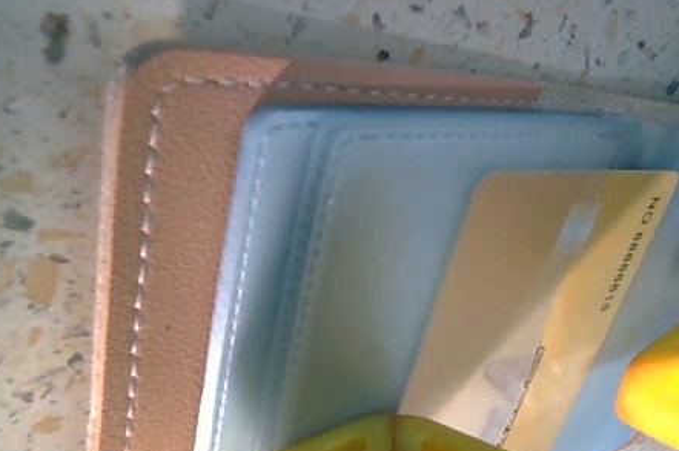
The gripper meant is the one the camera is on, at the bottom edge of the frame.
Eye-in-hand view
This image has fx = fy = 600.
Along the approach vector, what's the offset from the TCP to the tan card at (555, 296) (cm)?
2.6 cm.
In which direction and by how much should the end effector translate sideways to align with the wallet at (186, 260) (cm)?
Left by 2.3 cm.
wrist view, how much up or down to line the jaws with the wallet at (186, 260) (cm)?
Up by 4.0 cm.
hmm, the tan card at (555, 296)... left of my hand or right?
Right.
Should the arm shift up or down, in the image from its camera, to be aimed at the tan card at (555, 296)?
Up.
